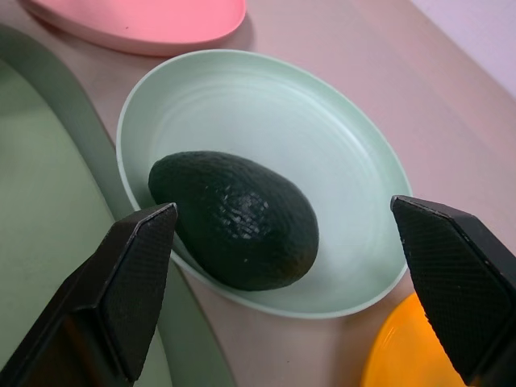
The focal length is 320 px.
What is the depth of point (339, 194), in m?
0.228
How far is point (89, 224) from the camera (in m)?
0.151
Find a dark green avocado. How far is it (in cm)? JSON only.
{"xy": [238, 221], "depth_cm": 12.8}
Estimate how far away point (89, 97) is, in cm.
18.7
